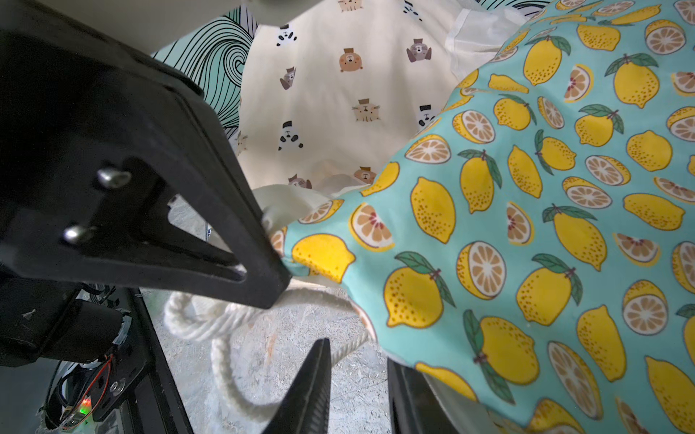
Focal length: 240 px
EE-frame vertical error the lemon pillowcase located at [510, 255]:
3.1 centimeters up
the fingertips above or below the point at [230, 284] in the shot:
Below
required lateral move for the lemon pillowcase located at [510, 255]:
Right
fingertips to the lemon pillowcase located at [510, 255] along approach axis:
1.9 centimeters
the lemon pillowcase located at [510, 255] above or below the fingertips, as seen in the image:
Above
